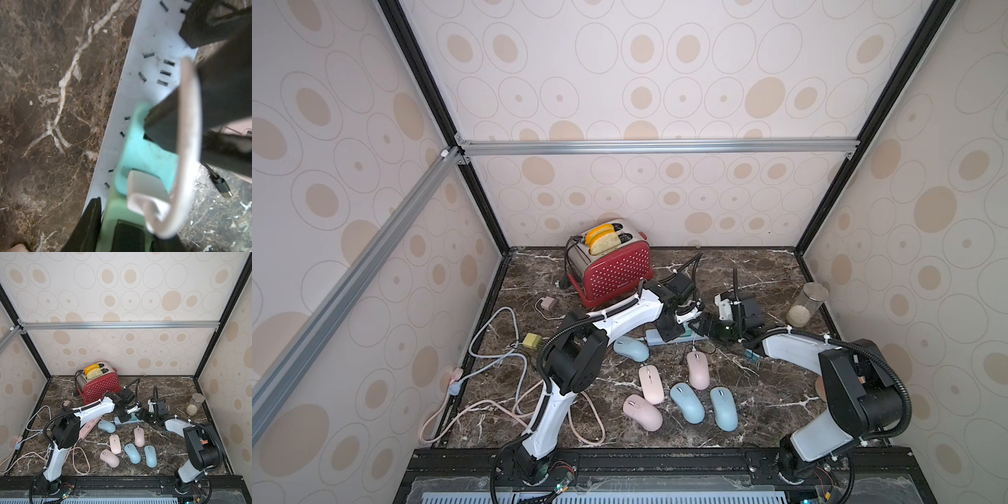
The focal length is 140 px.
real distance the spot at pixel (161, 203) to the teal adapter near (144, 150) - 0.8 inches
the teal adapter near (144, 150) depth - 2.3 inches
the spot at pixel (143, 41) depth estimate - 3.7 inches
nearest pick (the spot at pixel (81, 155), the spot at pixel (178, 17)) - the spot at pixel (178, 17)
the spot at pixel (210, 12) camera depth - 2.9 inches
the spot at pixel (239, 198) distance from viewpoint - 5.4 inches
